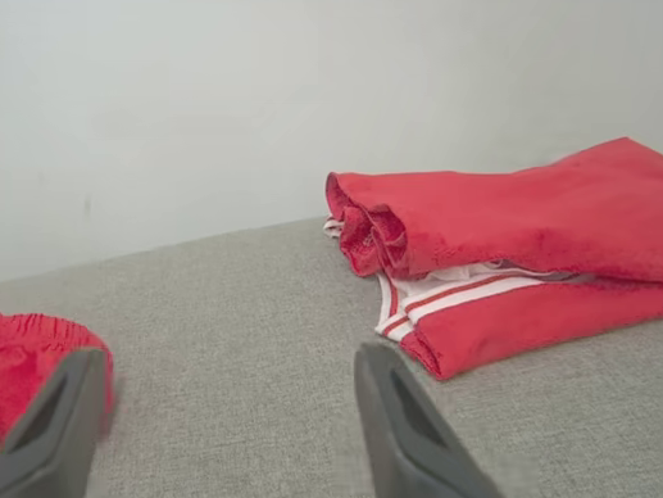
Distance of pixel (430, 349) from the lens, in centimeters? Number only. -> 27.0
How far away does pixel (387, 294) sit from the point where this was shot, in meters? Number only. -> 0.327
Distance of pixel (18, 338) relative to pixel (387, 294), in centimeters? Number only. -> 18.0
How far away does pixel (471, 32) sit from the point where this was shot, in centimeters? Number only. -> 60.7
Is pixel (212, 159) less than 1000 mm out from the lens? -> yes
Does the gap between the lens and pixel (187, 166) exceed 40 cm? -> yes
